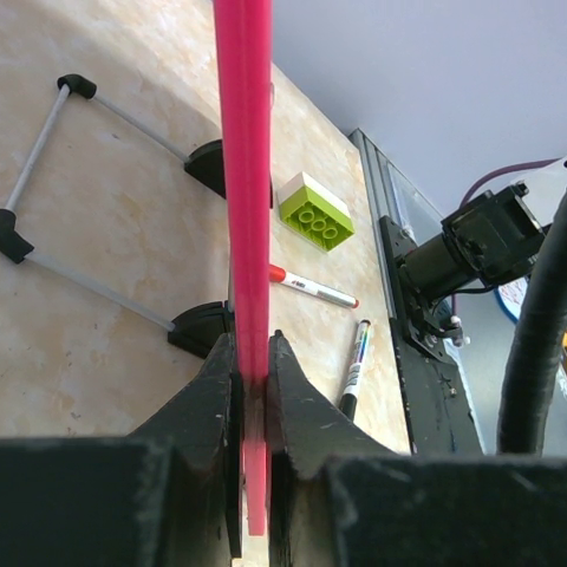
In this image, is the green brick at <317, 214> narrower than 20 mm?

no

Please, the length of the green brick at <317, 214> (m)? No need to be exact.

0.08 m

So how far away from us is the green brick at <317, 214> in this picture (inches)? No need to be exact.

18 in

